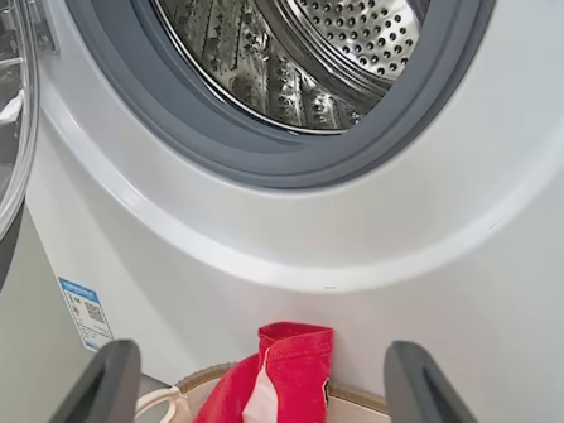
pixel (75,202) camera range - 59.0 centimeters
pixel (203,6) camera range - 67.8 centimeters
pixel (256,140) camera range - 48.5 centimeters
